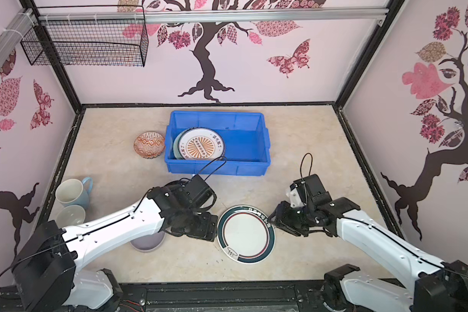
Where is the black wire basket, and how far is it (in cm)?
(52, 42), 99.3 cm
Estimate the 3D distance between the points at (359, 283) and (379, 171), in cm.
55.2
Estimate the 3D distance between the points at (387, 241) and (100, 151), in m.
0.934
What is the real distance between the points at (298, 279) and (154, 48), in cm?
91.2
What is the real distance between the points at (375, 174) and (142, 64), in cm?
95.8
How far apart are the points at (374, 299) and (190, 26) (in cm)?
92.2
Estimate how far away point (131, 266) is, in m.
0.820
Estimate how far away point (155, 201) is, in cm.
56.4
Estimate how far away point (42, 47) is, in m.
0.994
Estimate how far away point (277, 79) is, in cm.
118.9
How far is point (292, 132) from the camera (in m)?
1.138
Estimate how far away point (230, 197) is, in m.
0.960
